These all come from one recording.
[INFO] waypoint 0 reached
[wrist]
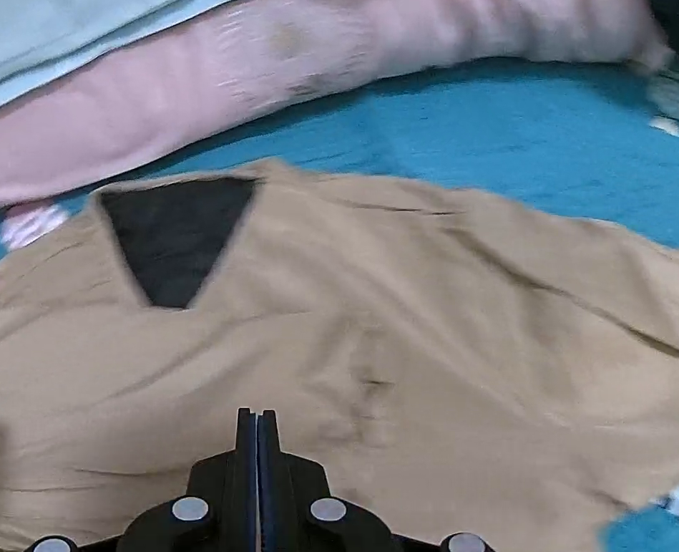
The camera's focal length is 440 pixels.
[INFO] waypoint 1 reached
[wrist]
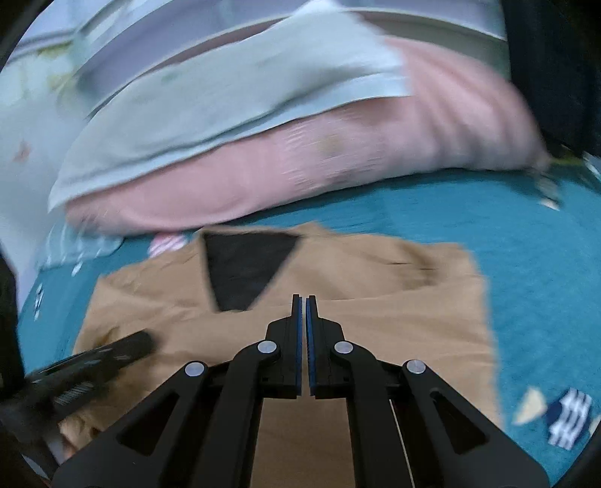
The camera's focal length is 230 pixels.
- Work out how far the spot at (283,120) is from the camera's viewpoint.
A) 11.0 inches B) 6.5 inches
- A
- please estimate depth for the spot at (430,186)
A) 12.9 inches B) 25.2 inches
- A
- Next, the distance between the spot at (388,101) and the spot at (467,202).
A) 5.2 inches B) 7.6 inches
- B
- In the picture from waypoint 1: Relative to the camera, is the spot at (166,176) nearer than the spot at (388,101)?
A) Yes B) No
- B
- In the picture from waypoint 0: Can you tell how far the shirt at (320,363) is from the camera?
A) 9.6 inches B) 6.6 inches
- A
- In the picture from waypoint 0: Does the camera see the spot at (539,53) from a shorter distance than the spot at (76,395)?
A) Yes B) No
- B
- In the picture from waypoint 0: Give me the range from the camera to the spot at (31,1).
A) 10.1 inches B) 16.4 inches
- A
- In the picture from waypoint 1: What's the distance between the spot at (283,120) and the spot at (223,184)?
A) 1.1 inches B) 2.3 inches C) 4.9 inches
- C
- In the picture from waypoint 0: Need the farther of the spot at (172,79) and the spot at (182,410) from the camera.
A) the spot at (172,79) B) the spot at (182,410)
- A
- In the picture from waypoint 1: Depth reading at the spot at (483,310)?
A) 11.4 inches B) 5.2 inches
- B
